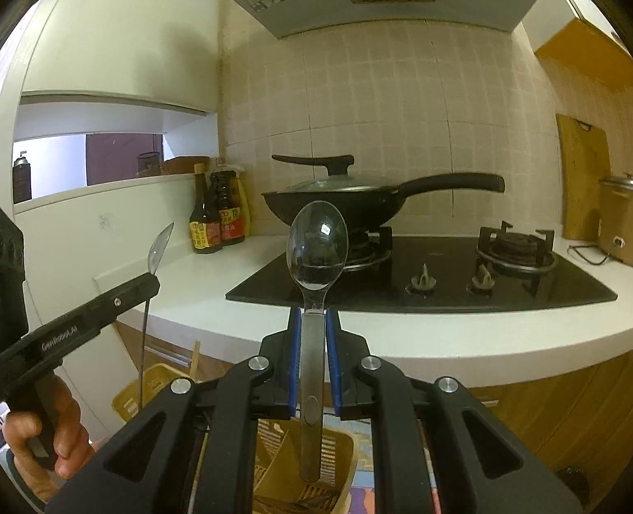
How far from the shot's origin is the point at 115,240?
18.46 inches

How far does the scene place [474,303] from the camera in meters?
0.296

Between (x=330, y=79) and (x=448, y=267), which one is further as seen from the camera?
(x=330, y=79)

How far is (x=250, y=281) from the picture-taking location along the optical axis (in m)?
0.453

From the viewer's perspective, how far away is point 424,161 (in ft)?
2.251

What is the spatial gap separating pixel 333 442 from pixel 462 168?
2.603 feet

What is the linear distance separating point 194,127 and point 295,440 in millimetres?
1076

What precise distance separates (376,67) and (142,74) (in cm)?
72.3

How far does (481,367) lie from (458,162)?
0.661 metres

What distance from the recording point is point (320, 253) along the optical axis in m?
0.125

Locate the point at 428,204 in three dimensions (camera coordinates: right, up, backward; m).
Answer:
(0.353, 0.165, -0.724)

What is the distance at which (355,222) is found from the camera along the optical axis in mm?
444

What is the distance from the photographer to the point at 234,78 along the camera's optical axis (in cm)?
76.0

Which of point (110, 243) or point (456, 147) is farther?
point (456, 147)

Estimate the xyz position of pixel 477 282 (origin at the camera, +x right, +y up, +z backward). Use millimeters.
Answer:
(243, -39, -321)

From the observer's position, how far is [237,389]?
0.064m

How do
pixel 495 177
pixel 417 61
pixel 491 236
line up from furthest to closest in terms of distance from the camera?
pixel 417 61, pixel 491 236, pixel 495 177

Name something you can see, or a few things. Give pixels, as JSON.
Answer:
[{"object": "table", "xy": [365, 502]}, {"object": "lidded wok", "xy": [336, 202]}]
